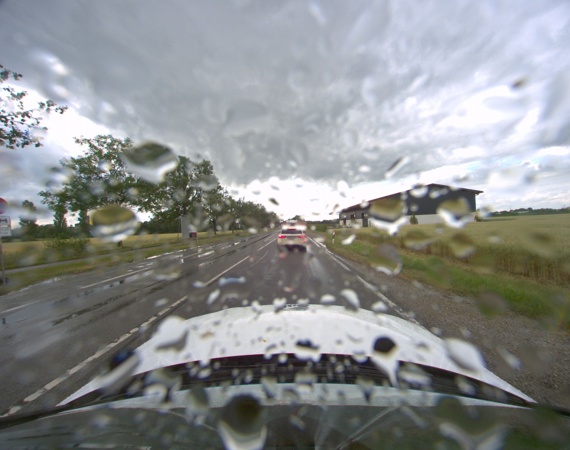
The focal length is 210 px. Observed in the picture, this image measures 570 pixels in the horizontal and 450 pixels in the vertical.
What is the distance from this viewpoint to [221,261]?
30.7ft

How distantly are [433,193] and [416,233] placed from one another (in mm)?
48242

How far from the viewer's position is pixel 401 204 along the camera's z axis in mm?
53459

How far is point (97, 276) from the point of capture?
7924 mm

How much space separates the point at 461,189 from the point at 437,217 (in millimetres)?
8980

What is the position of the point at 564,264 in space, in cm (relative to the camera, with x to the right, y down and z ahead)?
(721, 104, 558)

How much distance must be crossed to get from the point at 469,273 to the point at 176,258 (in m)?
13.2

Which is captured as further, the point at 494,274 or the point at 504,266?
the point at 504,266

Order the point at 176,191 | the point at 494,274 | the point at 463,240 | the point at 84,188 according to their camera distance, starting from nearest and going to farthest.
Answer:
the point at 494,274 < the point at 463,240 < the point at 84,188 < the point at 176,191

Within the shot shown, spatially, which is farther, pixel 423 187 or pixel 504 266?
pixel 423 187

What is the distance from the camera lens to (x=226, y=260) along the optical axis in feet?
31.7

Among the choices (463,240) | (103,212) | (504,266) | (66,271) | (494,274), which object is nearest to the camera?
(494,274)

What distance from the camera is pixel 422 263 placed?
7255 millimetres

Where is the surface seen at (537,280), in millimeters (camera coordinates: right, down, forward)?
(6886, 1541, 5904)

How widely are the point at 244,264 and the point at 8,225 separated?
7.93 meters

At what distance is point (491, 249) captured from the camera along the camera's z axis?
7739mm

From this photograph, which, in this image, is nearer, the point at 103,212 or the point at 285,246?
the point at 285,246

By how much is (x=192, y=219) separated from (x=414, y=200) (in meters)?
51.8

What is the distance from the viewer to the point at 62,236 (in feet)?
54.2

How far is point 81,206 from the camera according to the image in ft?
64.1

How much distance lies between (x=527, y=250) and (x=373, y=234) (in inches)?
482

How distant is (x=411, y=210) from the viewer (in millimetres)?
53288

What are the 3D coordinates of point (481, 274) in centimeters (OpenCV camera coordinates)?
(566, 148, 629)
